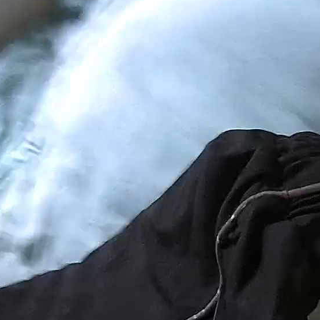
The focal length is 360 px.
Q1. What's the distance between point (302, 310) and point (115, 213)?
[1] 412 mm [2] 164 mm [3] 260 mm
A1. [2] 164 mm

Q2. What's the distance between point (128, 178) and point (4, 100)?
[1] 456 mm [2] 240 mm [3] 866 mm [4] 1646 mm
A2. [1] 456 mm

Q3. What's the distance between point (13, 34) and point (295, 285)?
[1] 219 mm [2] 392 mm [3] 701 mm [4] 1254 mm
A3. [3] 701 mm

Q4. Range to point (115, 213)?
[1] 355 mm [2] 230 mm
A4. [2] 230 mm

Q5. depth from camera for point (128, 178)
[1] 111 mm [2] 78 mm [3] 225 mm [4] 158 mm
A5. [3] 225 mm

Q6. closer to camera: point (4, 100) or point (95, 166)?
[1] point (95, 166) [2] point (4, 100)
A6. [1] point (95, 166)

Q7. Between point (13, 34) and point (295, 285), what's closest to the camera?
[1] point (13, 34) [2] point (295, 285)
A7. [2] point (295, 285)

